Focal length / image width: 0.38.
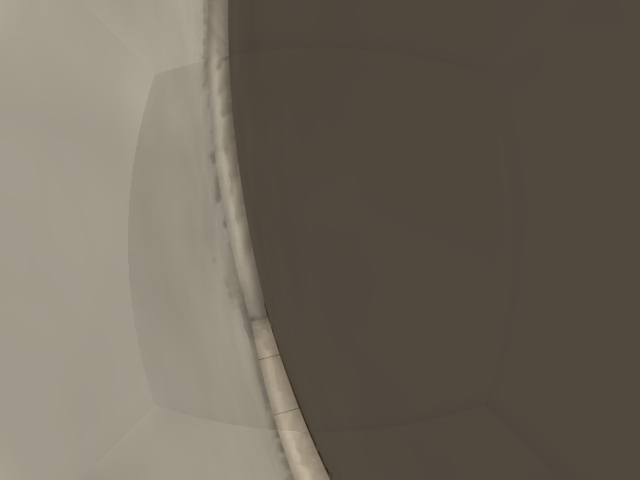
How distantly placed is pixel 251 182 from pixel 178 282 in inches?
12.70

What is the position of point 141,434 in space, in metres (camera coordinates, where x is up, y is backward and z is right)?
(-0.110, -0.080, -0.101)

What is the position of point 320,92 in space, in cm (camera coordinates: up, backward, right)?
(5.9, -8.6, 0.0)

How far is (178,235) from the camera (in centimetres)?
29.8

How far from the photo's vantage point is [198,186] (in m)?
0.54

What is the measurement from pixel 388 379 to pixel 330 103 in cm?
10.6

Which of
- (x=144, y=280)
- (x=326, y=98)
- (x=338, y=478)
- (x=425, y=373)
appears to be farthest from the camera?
(x=338, y=478)

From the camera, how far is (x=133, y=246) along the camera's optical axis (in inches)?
6.03

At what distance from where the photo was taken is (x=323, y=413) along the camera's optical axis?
0.27 metres

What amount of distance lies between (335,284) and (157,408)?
0.15 metres

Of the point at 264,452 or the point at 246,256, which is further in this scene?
the point at 246,256

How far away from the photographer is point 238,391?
40.4 centimetres

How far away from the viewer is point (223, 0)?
919mm

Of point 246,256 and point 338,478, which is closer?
point 338,478

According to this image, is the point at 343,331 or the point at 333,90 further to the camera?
the point at 343,331

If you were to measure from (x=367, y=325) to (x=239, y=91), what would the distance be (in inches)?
24.37

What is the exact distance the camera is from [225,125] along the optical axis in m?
1.22

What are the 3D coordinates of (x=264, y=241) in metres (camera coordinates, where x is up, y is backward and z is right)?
(-0.003, -0.473, -0.109)

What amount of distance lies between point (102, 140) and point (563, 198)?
0.21m

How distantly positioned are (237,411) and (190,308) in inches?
8.32

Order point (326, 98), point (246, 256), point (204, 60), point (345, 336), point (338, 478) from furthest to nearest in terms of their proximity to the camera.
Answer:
point (246, 256) > point (204, 60) > point (338, 478) > point (345, 336) > point (326, 98)

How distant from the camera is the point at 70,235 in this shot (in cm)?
7.6

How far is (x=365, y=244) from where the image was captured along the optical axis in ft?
0.26
